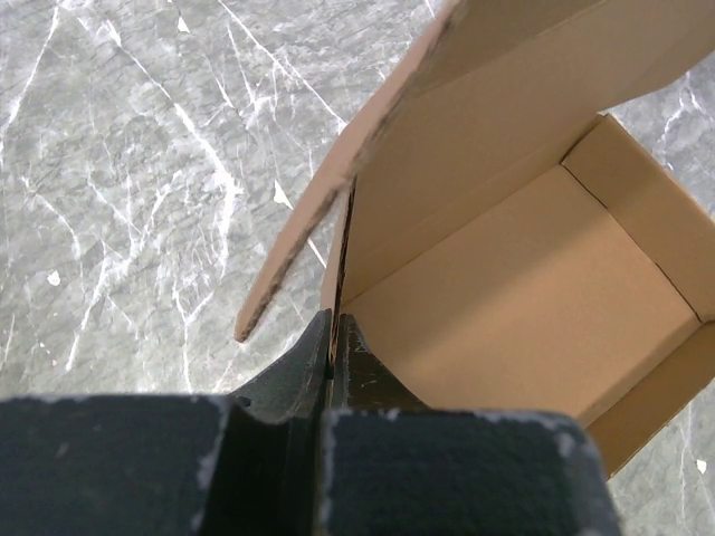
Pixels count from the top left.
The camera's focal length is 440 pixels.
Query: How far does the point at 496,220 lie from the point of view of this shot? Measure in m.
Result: 0.359 m.
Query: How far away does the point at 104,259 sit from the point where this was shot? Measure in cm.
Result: 32.4 cm.
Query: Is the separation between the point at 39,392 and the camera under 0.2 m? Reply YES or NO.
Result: NO.
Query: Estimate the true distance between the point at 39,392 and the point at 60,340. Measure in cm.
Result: 3.6 cm.
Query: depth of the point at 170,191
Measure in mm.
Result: 347 mm.
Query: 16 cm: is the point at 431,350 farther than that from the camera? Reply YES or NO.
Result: YES.
